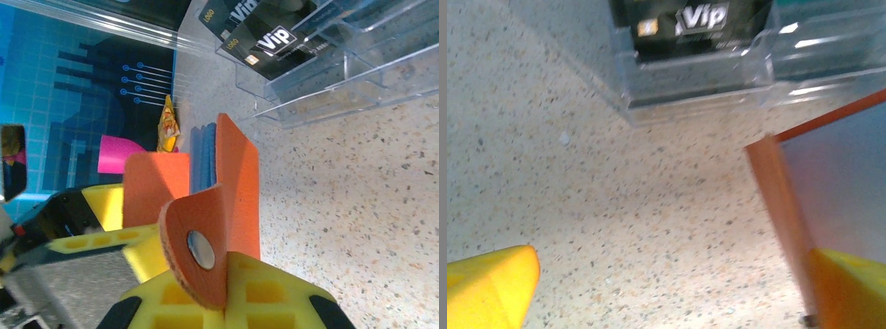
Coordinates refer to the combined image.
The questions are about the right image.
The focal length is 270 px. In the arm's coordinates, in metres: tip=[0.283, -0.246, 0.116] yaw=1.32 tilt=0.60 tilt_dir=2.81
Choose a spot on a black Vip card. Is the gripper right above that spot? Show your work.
Black Vip card: at (687, 20)
Where the gripper would land: (663, 228)
Error right in the image: about 0.012 m
Error up in the image: about 0.126 m
Image right, in the arm's axes = (cos(yaw), sin(yaw)) = (cos(1.32), sin(1.32)) = (0.248, 0.969)
Image up, in the arm's axes = (-sin(yaw), cos(yaw)) = (-0.969, 0.248)
Move = error right * image right + error up * image up = 0.012 * (0.248, 0.969) + 0.126 * (-0.969, 0.248) = (-0.119, 0.043) m
New position = tip + move = (0.283, -0.246) + (-0.119, 0.043) = (0.164, -0.203) m
Length of the move = sqrt((-0.119)^2 + 0.043^2) = 0.127 m
Lined up (within 0.02 m)? 0.127 >= 0.02, so no
